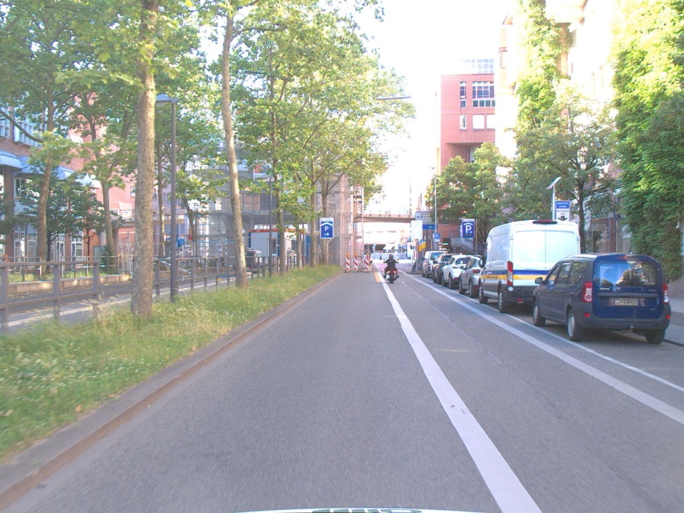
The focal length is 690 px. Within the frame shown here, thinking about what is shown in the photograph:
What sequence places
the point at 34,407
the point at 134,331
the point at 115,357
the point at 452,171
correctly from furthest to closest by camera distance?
the point at 452,171 > the point at 134,331 > the point at 115,357 > the point at 34,407

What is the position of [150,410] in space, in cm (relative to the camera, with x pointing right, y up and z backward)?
(-184, -141, -661)

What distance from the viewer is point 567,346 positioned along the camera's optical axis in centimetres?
1195

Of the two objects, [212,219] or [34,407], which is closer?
[34,407]

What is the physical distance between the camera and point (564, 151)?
32.9m

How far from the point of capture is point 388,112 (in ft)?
165

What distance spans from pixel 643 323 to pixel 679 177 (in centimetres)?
1444

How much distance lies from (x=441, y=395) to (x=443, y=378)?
1.19m

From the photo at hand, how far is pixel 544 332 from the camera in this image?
1416cm

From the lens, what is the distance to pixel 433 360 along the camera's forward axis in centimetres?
1015

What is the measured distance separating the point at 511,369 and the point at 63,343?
5.80m

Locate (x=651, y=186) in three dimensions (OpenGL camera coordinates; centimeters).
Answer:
(1144, 248, -2571)

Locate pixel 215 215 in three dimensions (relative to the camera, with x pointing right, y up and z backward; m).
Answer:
(-13.15, 4.08, -71.24)

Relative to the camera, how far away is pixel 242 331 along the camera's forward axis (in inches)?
495

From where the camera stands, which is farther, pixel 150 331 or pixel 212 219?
pixel 212 219

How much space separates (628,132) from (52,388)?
2584 cm

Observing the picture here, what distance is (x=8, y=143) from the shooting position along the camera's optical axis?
184 feet

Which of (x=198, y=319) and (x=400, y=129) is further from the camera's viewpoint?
(x=400, y=129)

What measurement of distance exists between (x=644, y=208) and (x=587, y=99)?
393 inches

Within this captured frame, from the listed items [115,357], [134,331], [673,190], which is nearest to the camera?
[115,357]

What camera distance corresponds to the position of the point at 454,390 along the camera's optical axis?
7882 mm

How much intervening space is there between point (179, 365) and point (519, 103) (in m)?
43.5

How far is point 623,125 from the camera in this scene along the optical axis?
27917 millimetres
